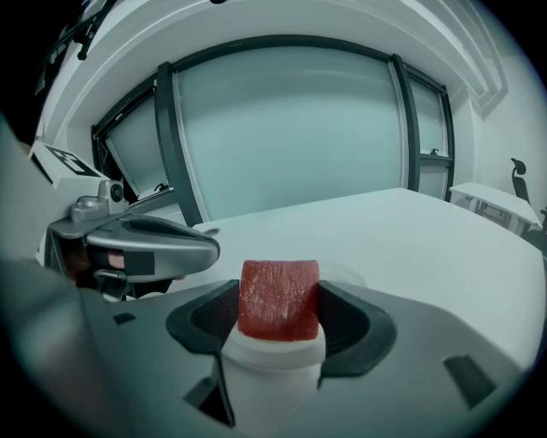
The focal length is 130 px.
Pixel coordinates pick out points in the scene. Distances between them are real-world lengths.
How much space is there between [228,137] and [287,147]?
35.4 centimetres

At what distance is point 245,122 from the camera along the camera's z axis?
2.114 feet

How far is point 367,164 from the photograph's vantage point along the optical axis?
0.753m

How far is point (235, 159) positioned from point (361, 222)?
28.43 inches

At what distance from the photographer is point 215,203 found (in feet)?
2.685

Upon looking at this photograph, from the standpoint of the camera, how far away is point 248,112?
0.621 meters

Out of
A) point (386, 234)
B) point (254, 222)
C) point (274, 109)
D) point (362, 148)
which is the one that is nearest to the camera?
point (386, 234)

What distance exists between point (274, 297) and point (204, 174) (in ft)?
2.809

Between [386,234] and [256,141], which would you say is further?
[256,141]

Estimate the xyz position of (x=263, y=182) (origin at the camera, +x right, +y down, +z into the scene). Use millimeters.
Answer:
(-61, -224, 780)

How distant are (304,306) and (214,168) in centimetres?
84.2

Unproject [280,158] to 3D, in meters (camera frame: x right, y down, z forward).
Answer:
(0.043, -0.360, 0.730)

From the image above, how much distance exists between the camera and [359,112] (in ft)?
2.033

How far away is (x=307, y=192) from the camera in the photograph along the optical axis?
2.677ft

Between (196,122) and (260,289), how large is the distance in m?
0.945

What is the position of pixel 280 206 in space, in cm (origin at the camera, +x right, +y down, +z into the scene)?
(4.7, -8.1, 84.0)

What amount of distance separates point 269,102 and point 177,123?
57.0 cm

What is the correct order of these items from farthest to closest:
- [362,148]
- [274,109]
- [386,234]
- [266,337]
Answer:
[362,148]
[274,109]
[386,234]
[266,337]

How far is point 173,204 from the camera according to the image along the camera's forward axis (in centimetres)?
76.3

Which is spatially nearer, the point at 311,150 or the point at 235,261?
the point at 235,261

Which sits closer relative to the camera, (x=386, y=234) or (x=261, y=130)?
(x=386, y=234)

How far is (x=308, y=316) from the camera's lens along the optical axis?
78 millimetres

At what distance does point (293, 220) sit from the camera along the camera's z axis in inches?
14.45
